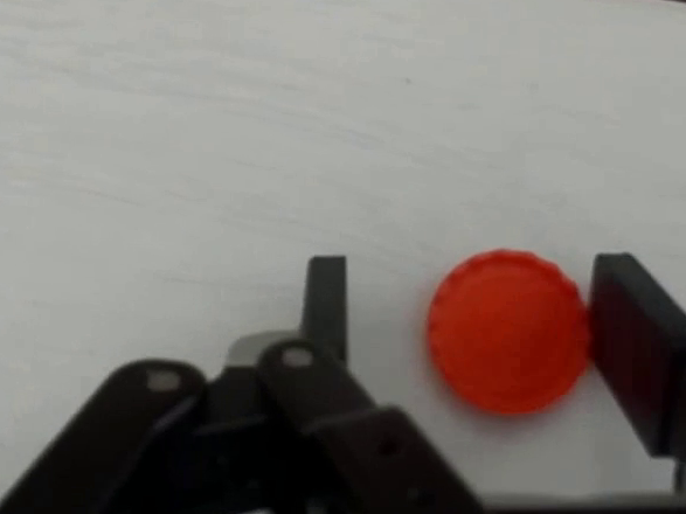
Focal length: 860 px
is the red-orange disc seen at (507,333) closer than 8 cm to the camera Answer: Nope.
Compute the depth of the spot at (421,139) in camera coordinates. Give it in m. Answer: Roughly 0.182 m.
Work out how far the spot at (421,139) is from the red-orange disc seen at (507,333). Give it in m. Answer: Roughly 0.045 m.
